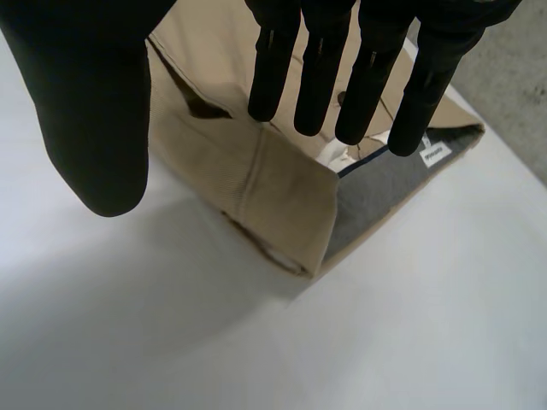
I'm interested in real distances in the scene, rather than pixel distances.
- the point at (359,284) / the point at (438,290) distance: 0.07 meters
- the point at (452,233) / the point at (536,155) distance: 0.35 meters
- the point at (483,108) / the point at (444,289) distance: 0.43 meters
